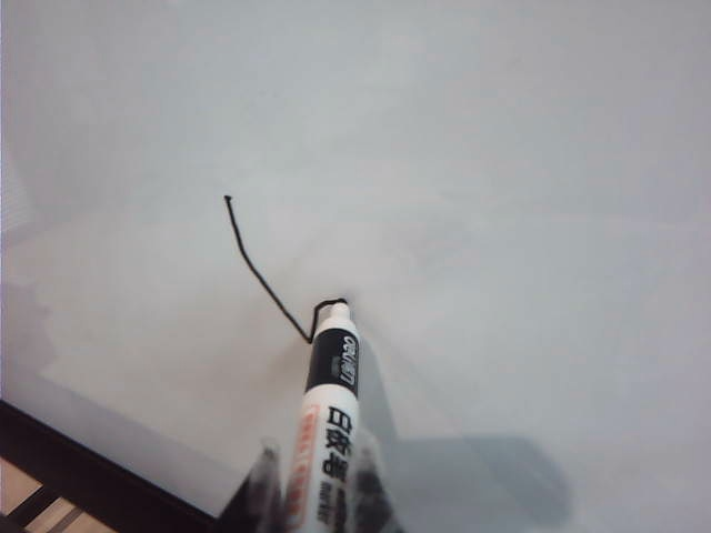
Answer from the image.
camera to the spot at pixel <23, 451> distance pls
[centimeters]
44.5 centimeters, roughly.
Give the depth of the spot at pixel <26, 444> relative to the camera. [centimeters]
It's 44.8 centimeters away.
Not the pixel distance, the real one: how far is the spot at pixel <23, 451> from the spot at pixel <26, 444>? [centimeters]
My estimate is 0.6 centimeters.
